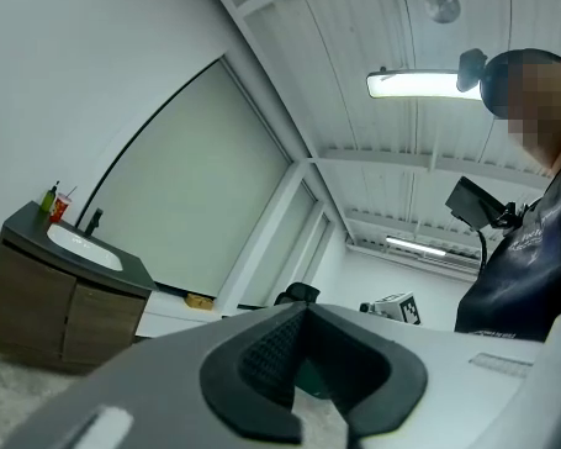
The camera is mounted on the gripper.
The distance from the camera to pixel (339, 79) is 5 feet.
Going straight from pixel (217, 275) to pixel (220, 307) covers 1 foot.
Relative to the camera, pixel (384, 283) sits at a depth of 12 feet.
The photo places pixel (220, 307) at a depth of 6 feet.
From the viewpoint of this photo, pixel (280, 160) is 8 feet away.
